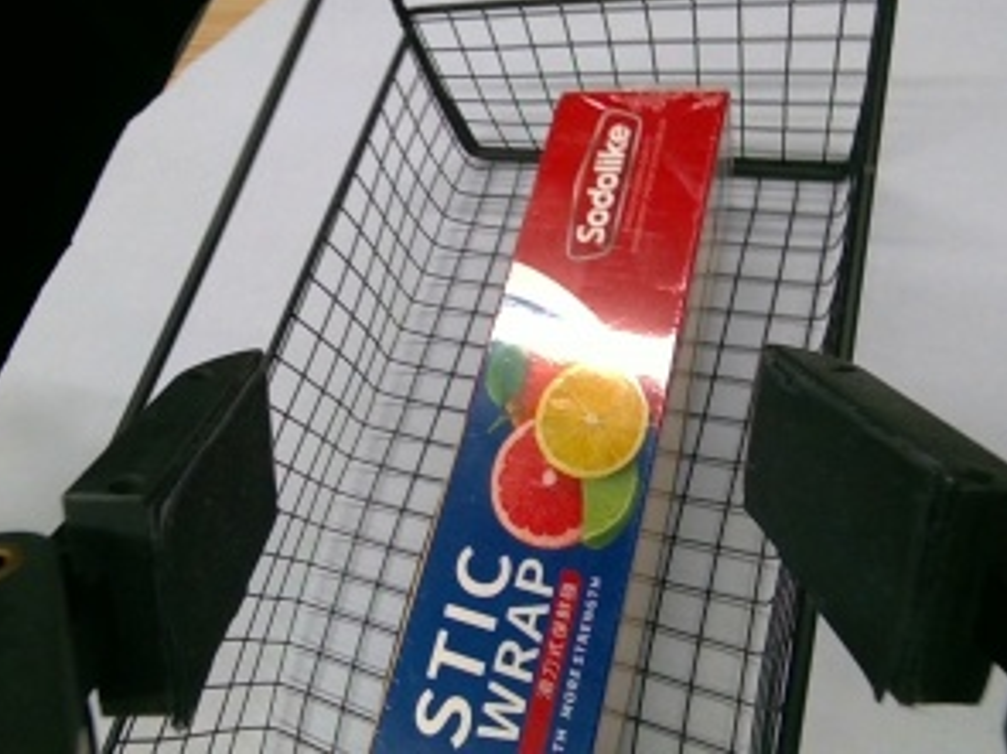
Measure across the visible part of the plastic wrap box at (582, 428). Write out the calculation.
Real size ~ 5.2 cm
Endpoints: (471, 405), (665, 446)
Apparent size = sqrt((665 - 471)**2 + (446 - 405)**2) = 198 px
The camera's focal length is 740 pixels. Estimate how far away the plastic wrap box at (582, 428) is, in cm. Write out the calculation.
Depth = focal length * real size / apparent size = 740 * 5.2 / 198 = 19.4 cm
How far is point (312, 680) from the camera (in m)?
0.246
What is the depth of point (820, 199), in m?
0.250
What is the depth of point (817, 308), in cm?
23.6
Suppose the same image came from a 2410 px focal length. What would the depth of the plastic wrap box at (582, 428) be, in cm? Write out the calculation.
Depth = focal length * real size / apparent size = 2410 * 5.2 / 198 = 63.3 cm
